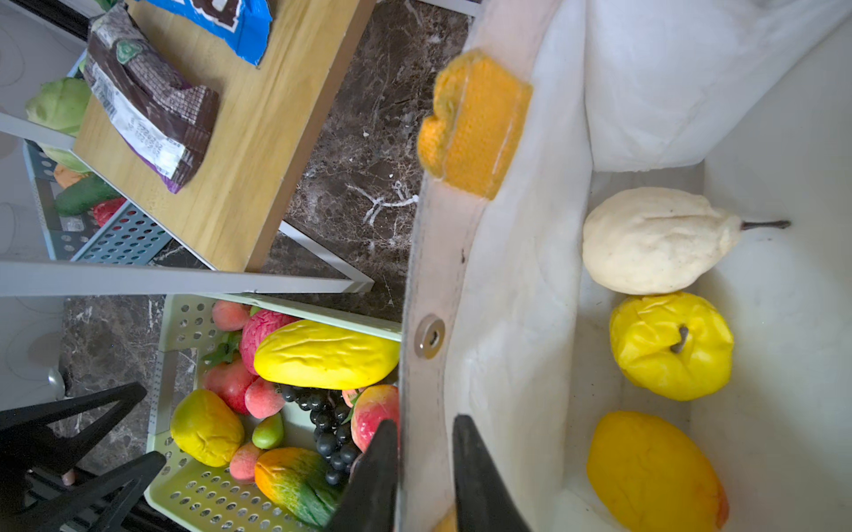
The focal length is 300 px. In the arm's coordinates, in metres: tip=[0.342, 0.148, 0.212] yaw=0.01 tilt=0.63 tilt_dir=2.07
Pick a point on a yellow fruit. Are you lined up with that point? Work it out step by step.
Yellow fruit: at (208, 433)
Going straight down, the gripper lands at: (422, 433)
Gap right in the picture ≈ -0.264 m
Gap up in the picture ≈ -0.085 m
Picture right, in the arm's axes = (cos(yaw), sin(yaw)) = (cos(0.01), sin(0.01)) = (1.000, 0.010)
Picture up, in the arm's axes = (-sin(yaw), cos(yaw)) = (-0.010, 1.000)
Move = gap right · picture right + gap up · picture up = -0.264 · (1.000, 0.010) + (-0.085) · (-0.010, 1.000) = (-0.263, -0.088) m
Target = tip + move = (0.342, 0.148) + (-0.263, -0.088) = (0.079, 0.060) m
Length of the move = √((-0.263)² + (-0.088)²) = 0.277 m
Lined up (within 0.02 m)? 0.277 ≥ 0.02, so no
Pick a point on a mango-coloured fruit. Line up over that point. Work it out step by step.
Mango-coloured fruit: at (312, 355)
Going straight down, the gripper lands at: (422, 433)
Gap right in the picture ≈ -0.133 m
Gap up in the picture ≈ -0.007 m (measured parallel to the ground, though from here the point appears above the landing spot)
Picture right, in the arm's axes = (cos(yaw), sin(yaw)) = (cos(0.01), sin(0.01)) = (1.000, 0.010)
Picture up, in the arm's axes = (-sin(yaw), cos(yaw)) = (-0.010, 1.000)
Move = gap right · picture right + gap up · picture up = -0.133 · (1.000, 0.010) + (-0.007) · (-0.010, 1.000) = (-0.133, -0.008) m
Target = tip + move = (0.342, 0.148) + (-0.133, -0.008) = (0.209, 0.140) m
Length of the move = √((-0.133)² + (-0.008)²) = 0.133 m
Lined up before the move (within 0.02 m)? 0.133 ≥ 0.02, so no
